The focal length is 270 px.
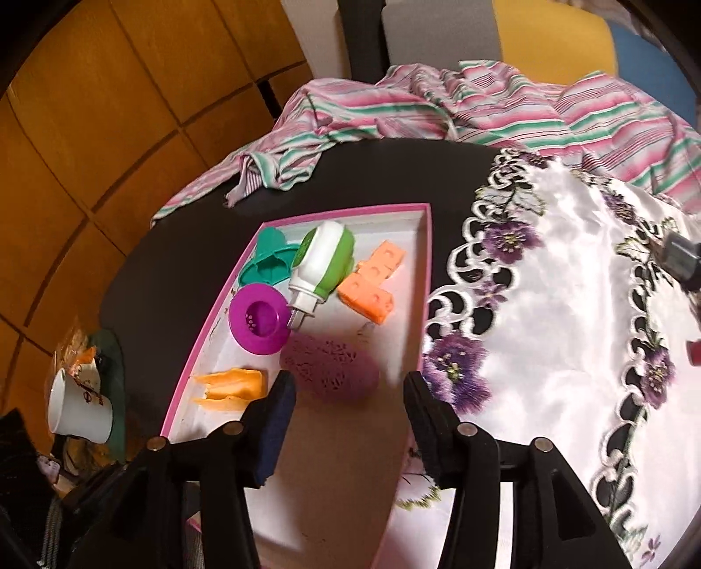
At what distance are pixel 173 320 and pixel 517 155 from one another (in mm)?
514

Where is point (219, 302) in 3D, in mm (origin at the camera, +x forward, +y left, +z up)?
(241, 126, 4)

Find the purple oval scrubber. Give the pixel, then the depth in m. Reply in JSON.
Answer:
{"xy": [331, 366], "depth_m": 0.157}

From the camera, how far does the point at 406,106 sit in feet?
1.32

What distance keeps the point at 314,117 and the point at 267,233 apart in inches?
14.29

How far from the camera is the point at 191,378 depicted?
0.20 m

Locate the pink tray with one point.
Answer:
[426, 262]

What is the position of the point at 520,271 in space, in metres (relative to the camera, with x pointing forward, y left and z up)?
(0.186, -0.140, 0.028)

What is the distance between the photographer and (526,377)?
145mm

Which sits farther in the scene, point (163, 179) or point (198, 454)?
point (163, 179)

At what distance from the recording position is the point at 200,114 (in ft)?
2.04

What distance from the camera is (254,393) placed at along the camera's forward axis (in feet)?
0.60

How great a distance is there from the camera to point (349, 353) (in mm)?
160

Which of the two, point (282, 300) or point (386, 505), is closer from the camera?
point (386, 505)

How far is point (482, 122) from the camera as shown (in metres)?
0.39

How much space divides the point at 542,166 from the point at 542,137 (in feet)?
0.68

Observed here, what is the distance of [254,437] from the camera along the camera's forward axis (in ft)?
0.24

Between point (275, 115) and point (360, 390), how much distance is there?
1.17m

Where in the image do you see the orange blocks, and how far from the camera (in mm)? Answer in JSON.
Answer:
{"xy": [373, 284], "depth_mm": 199}
